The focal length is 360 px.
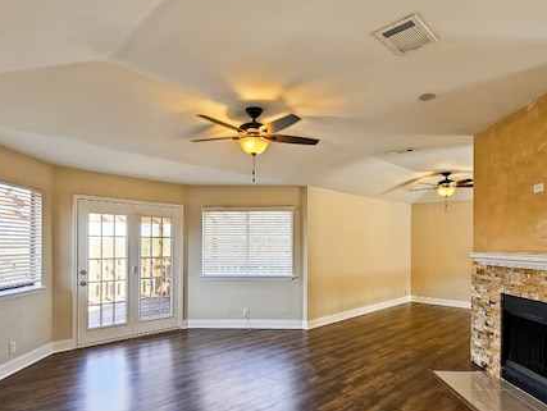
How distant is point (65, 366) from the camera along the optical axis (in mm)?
4291

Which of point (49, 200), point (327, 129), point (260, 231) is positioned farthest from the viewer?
point (260, 231)

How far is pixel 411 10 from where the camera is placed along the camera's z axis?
1938 mm

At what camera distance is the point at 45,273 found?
4830 millimetres

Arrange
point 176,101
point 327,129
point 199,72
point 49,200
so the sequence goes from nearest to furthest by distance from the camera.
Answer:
point 199,72, point 176,101, point 327,129, point 49,200

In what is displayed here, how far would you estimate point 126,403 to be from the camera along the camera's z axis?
3.27 metres

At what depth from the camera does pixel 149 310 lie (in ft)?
19.2

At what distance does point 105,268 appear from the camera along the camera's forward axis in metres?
5.41

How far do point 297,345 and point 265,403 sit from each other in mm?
2001

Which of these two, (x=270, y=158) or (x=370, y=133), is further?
(x=270, y=158)

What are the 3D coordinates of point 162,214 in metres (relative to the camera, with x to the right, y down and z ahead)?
(-1.87, 0.17, 6.09)

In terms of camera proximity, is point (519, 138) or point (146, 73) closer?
point (146, 73)

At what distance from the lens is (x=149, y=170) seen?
5348 mm

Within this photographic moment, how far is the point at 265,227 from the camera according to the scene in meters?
6.43

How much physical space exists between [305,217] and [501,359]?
3.57m

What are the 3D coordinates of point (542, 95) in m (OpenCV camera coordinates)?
(2.33, -0.94, 3.11)

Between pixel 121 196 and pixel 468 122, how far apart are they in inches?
190

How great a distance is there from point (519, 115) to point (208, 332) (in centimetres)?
521

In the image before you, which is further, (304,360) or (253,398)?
(304,360)

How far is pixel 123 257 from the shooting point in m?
5.60

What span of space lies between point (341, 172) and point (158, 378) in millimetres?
3990

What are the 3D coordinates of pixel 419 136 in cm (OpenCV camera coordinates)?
(170, -79, 419)

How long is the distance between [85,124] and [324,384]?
3584 millimetres
